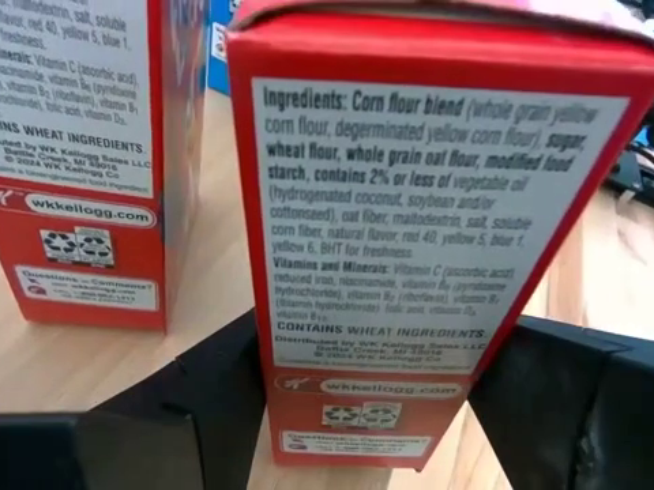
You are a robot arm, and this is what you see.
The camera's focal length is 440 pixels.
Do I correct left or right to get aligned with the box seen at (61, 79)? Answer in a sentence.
With the gripper as reference, the box seen at (61, 79) sits to the left.
